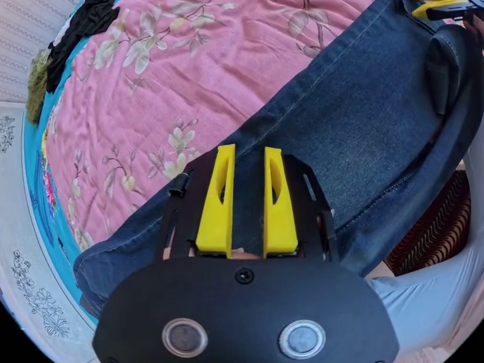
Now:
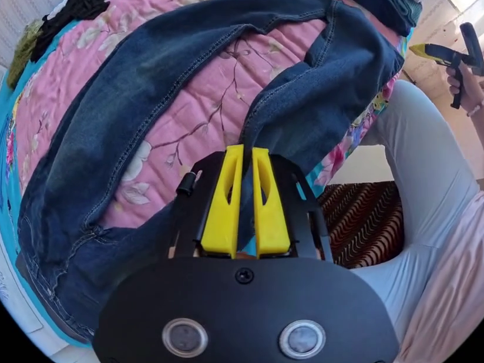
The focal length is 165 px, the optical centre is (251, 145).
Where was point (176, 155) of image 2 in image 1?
hidden
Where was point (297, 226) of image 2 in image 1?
on the gripper
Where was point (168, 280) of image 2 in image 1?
on the gripper
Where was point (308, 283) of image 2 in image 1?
on the gripper
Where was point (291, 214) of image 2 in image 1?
on the gripper
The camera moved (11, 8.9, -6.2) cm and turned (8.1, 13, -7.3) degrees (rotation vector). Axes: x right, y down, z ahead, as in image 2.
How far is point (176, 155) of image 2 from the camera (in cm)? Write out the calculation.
Same point in image 1: hidden, so can't triangulate
Depth by eye ≈ 25.5 cm
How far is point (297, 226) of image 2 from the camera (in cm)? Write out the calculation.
Same point in image 1: it moves with the camera, so can't triangulate
Depth by eye ≈ 6.9 cm
